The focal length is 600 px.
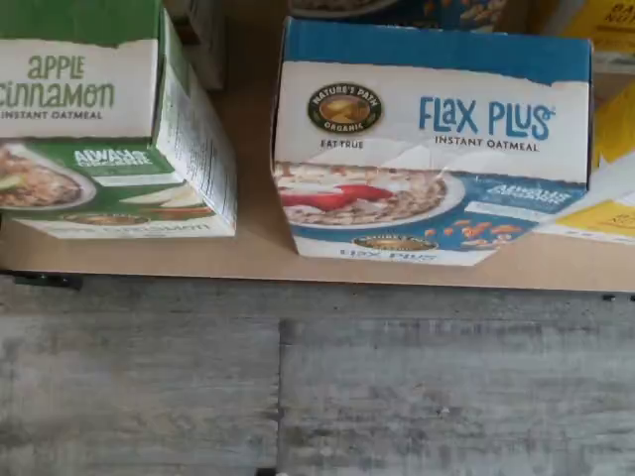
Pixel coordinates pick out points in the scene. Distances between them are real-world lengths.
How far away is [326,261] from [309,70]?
20.8cm

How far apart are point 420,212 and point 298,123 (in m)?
0.086

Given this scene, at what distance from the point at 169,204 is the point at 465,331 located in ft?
0.942

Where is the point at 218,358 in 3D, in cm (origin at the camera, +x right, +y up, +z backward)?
(-9.1, -9.3, -50.6)

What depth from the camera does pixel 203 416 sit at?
1.640 ft

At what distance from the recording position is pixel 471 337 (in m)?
0.502

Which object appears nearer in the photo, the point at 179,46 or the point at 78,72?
the point at 78,72

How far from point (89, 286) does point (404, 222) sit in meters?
0.322

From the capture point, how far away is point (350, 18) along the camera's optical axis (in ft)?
1.066

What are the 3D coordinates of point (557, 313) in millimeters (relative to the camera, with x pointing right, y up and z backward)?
(193, -54, -503)

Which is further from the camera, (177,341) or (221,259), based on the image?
(177,341)

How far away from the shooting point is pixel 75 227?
0.377m

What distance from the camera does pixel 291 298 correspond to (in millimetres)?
510

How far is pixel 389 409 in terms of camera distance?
496mm

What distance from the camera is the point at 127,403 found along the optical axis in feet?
1.650

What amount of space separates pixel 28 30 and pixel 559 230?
0.337 meters

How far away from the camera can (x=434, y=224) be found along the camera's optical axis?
0.307 m

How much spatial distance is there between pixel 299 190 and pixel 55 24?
4.72 inches

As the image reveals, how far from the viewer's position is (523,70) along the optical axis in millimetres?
238

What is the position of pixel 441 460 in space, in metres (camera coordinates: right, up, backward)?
(0.094, -0.172, -0.490)

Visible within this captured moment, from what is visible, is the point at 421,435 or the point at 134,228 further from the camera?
the point at 421,435

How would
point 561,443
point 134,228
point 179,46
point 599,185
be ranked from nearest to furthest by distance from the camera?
point 179,46 < point 599,185 < point 134,228 < point 561,443

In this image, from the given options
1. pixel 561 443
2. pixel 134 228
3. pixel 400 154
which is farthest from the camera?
pixel 561 443
